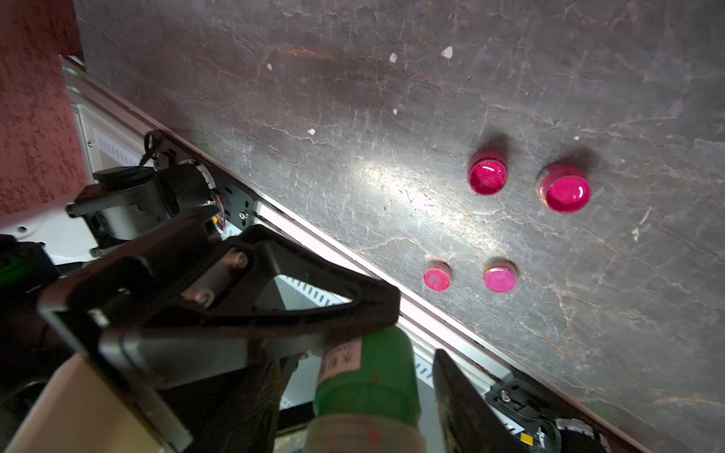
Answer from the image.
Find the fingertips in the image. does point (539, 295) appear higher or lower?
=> higher
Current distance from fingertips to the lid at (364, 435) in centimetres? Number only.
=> 3.3
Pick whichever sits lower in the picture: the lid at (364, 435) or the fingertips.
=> the lid at (364, 435)
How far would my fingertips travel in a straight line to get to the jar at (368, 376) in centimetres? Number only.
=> 2.5
